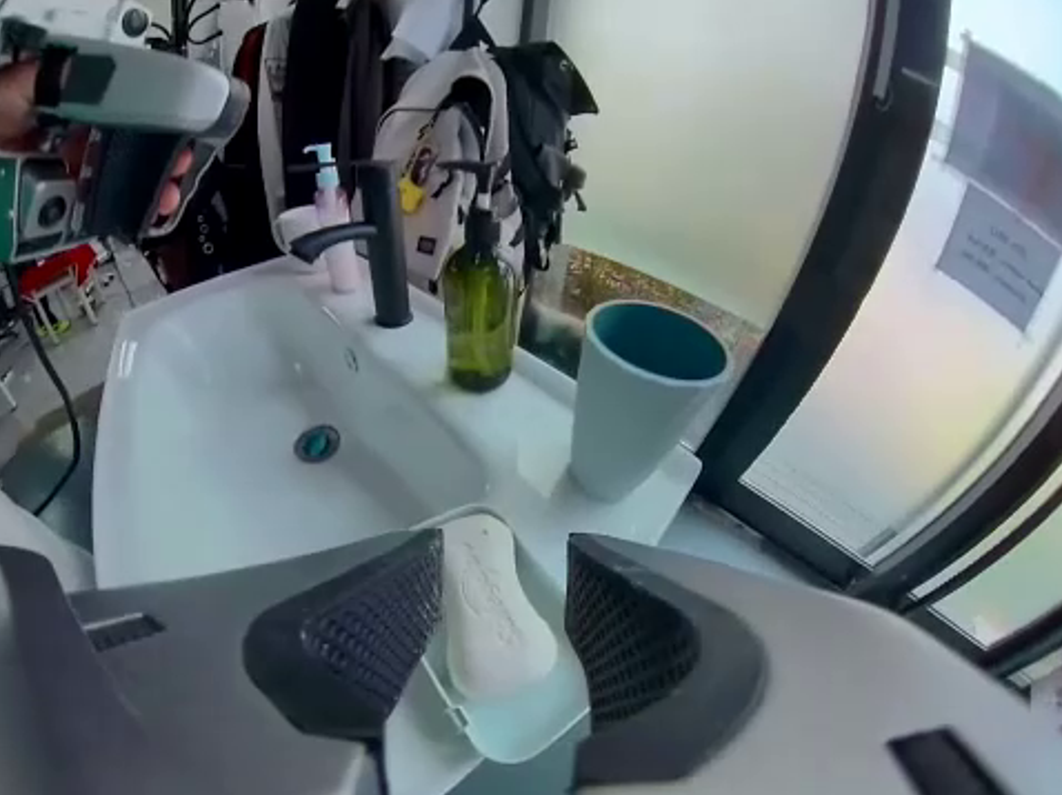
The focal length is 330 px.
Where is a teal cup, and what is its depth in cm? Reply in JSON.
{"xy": [636, 336], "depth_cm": 19.9}
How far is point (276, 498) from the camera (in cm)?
33.1
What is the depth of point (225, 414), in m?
0.381
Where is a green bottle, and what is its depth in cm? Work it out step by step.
Pixel: (478, 280)
Opposite edges: (443, 293), (516, 293)
Size in the image = 516 - 443 = 73 px
True size ≈ 5.8 cm
Depth = focal length · true size / size in the image = 330 · 5.8 / 73 = 26.2 cm
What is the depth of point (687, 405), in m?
0.146
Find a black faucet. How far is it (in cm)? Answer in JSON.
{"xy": [374, 174], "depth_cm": 27.5}
